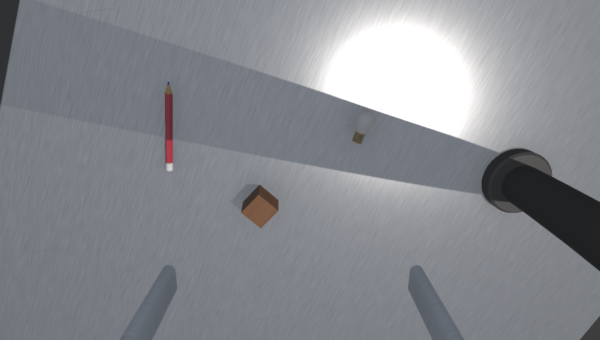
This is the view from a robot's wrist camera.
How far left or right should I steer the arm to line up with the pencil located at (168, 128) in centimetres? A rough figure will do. Left 16 centimetres.
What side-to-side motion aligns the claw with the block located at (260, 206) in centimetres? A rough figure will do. Left 4 centimetres.
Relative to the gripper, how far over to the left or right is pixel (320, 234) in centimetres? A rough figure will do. Right 4 centimetres.
